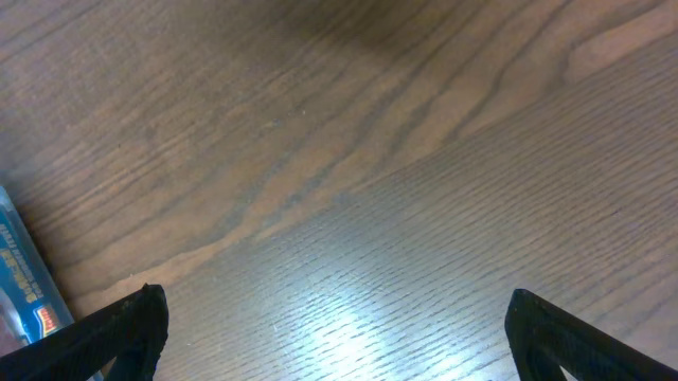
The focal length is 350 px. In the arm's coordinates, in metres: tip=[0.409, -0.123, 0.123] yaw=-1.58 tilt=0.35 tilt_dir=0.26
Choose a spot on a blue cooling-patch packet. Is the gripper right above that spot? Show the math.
Blue cooling-patch packet: at (34, 311)
Spot straight below the gripper: (356, 223)
Offset right in the image ≈ -0.221 m
Offset up in the image ≈ -0.065 m
Image right, in the arm's axes = (cos(yaw), sin(yaw)) = (cos(-1.58), sin(-1.58)) = (-0.009, -1.000)
Image up, in the arm's axes = (-sin(yaw), cos(yaw)) = (1.000, -0.009)
Move = offset right * image right + offset up * image up = -0.221 * (-0.009, -1.000) + (-0.065) * (1.000, -0.009) = (-0.063, 0.222) m
Goal = tip + move = (0.409, -0.123) + (-0.063, 0.222) = (0.346, 0.099) m
Length of the move = sqrt((-0.063)^2 + 0.222^2) = 0.231 m
Lined up (within 0.02 m)? 0.231 >= 0.02, so no
